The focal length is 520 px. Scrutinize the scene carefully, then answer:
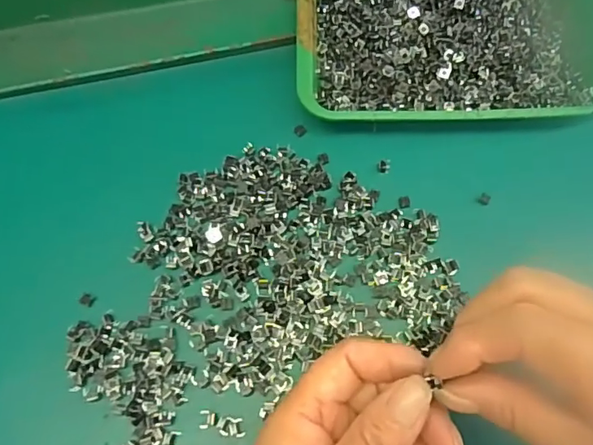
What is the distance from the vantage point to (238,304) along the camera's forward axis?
29.7 cm

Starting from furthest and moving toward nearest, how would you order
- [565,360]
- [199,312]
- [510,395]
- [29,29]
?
[29,29] > [199,312] > [510,395] > [565,360]

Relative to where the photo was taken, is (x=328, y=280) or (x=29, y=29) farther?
(x=29, y=29)

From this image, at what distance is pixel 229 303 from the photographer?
0.298m

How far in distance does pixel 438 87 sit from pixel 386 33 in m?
0.050

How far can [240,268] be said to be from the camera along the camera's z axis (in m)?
0.303

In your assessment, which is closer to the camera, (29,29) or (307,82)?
(307,82)

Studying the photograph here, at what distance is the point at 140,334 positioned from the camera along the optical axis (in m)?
0.293

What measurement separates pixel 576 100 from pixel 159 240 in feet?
0.921

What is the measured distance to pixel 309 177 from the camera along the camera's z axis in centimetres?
32.2

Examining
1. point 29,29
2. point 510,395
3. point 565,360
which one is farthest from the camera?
point 29,29

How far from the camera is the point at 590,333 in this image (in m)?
0.174

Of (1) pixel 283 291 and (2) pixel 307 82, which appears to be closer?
(1) pixel 283 291

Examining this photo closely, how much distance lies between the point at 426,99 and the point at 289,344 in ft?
0.567

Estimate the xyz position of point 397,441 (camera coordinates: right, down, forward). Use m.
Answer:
(0.039, 0.082, 0.202)

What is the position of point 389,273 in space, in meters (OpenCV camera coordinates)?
(0.053, 0.029, 0.298)

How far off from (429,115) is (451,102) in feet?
0.062

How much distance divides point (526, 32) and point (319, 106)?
0.153 metres

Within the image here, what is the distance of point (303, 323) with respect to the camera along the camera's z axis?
29.0 cm

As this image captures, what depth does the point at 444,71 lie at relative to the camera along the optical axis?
0.332 m

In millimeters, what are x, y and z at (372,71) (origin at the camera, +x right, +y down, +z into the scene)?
(50, -100, 334)

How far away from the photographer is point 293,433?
0.213 metres
